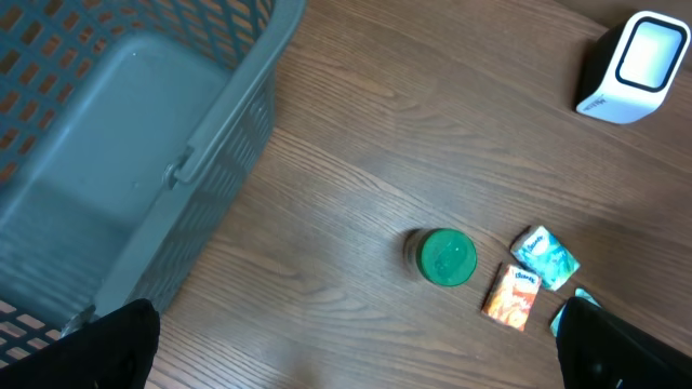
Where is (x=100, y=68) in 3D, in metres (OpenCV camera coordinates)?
(-0.330, -0.170, 0.464)

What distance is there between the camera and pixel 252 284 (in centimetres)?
45.8

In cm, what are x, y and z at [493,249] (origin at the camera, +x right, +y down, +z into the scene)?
(20.3, 7.5, 48.7)

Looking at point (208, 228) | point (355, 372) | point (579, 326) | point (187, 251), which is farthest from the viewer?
point (355, 372)

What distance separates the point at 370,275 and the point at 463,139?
232 mm

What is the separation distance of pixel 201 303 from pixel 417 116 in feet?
1.265

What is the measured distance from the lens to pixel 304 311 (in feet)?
1.506

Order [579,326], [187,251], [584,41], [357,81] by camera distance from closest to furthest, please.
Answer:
[579,326] → [187,251] → [357,81] → [584,41]

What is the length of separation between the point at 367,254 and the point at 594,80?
402 mm

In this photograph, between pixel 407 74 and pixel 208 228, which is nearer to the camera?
pixel 208 228

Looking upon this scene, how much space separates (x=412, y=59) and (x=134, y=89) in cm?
38.7

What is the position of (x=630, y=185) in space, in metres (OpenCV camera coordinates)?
(0.420, -0.015, 0.514)

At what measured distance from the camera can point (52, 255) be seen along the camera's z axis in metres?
0.437

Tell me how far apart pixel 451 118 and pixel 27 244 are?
1.905ft

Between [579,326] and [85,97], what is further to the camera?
[85,97]

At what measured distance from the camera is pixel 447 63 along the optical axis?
512mm

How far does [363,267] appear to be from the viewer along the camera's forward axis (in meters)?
0.471

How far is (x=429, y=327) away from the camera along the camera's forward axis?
469 millimetres

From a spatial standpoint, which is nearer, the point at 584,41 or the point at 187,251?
the point at 187,251

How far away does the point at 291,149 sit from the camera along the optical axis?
0.480 meters

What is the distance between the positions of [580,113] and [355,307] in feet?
1.429

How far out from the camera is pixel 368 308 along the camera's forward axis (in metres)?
0.466

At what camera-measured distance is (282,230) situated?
0.468 meters
